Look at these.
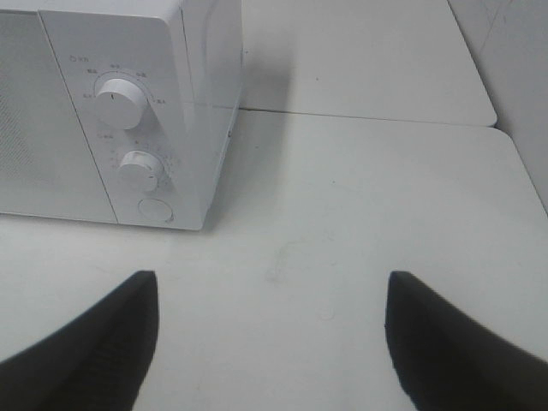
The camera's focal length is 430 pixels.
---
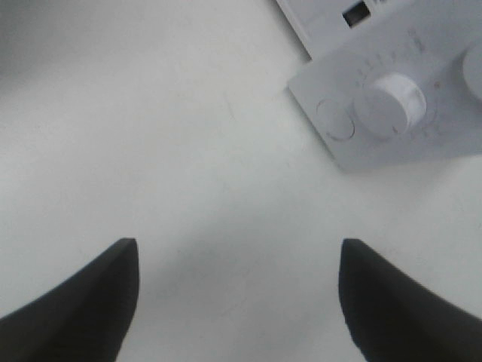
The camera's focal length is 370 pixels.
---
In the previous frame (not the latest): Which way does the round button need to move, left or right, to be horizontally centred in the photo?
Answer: right
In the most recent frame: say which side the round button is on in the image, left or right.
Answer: right
